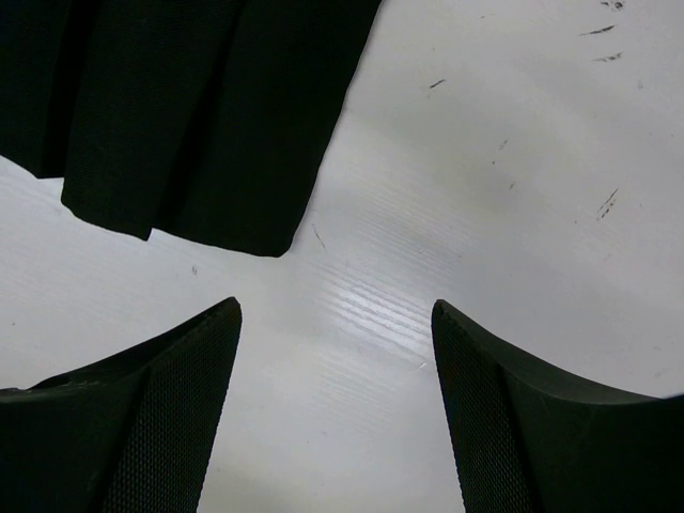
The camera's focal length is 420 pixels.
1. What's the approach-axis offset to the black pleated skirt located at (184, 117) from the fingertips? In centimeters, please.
7.5 cm
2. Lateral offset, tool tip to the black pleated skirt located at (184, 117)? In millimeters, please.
left by 65 mm
